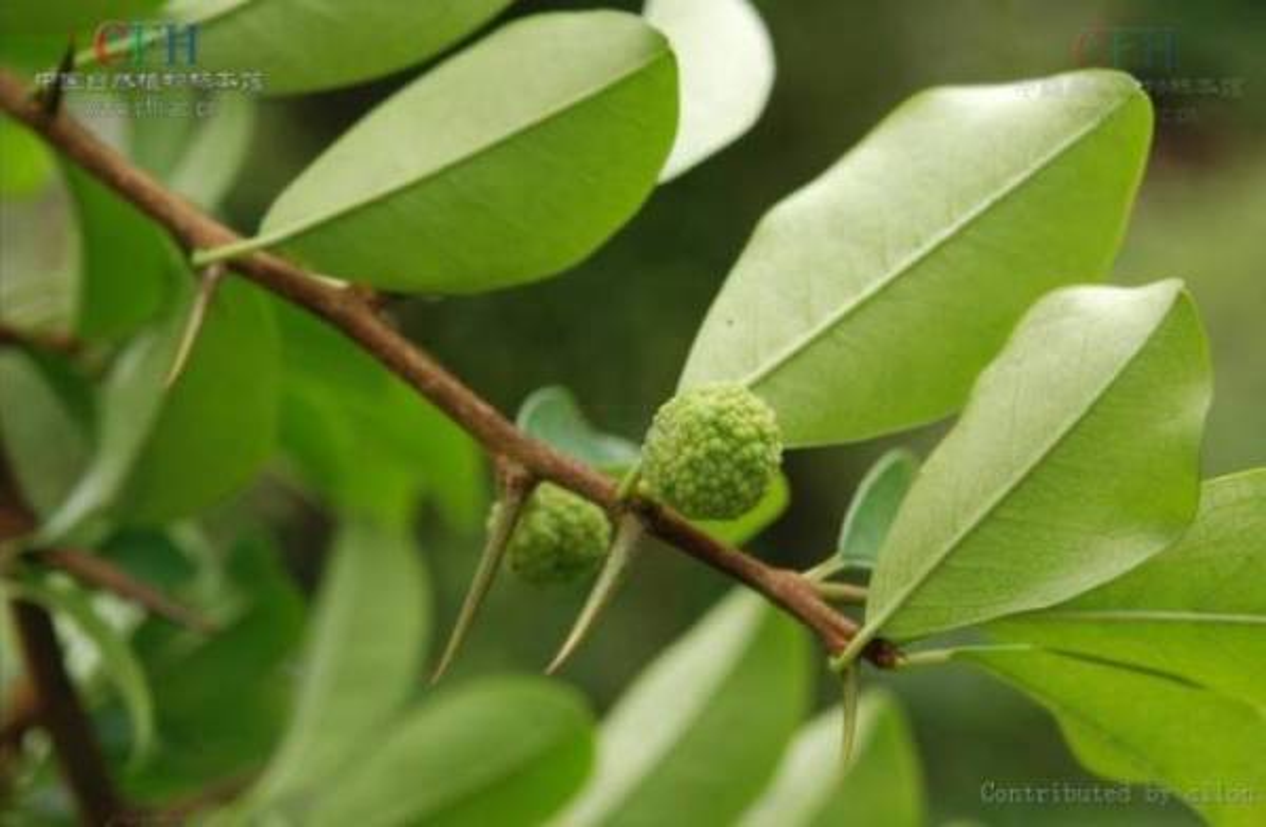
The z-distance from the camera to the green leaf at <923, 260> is 7.5 inches.
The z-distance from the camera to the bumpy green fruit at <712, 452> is 6.8 inches.
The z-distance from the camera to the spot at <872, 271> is 7.5 inches.
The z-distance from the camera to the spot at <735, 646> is 10.7 inches.
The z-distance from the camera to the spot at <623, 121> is 7.5 inches.
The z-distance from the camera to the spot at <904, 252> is 7.5 inches.
